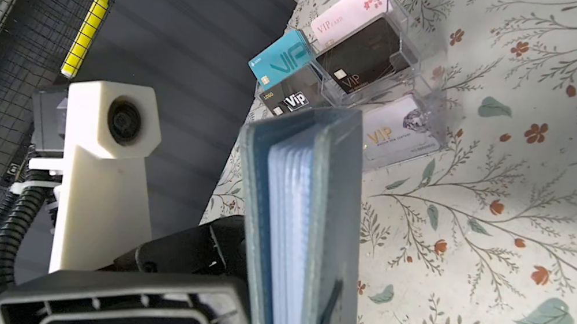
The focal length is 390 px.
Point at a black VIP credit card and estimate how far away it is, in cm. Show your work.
Position in the image: (355, 60)
Edge pixels: (350, 36), (377, 79)
Apparent span = sqrt((377 - 350)**2 + (79 - 36)**2) = 51 px
Actual span ~ 4.7 cm
Distance from the camera = focal length * actual span / apparent span = 390 * 4.7 / 51 = 35.9 cm
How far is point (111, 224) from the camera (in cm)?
17.8
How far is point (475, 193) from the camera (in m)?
0.315
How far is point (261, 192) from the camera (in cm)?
8.6
